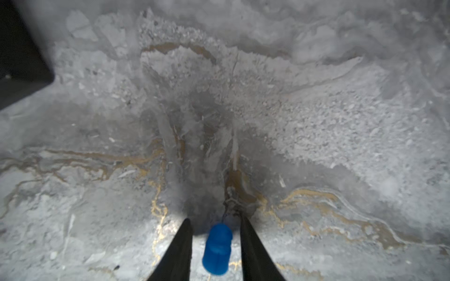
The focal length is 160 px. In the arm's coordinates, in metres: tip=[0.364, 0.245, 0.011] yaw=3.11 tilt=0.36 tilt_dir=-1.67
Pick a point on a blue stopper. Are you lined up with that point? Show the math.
Blue stopper: at (217, 248)
Where the gripper would land: (219, 227)
Offset right in the picture ≈ -0.001 m
Offset up in the picture ≈ -0.003 m
Picture right, in the arm's axes = (cos(yaw), sin(yaw)) = (cos(3.11), sin(3.11)) = (-1.000, 0.032)
Picture up, in the arm's axes = (-sin(yaw), cos(yaw)) = (-0.032, -1.000)
Move = offset right × picture right + offset up × picture up = -0.001 × (-1.000, 0.032) + (-0.003) × (-0.032, -1.000) = (0.001, 0.003) m
New position = tip + move = (0.364, 0.245) + (0.001, 0.003) = (0.365, 0.248) m
Distance to move = √(0.001² + 0.003²) = 0.003 m
Lined up (within 0.02 m)? 0.003 < 0.02, so yes
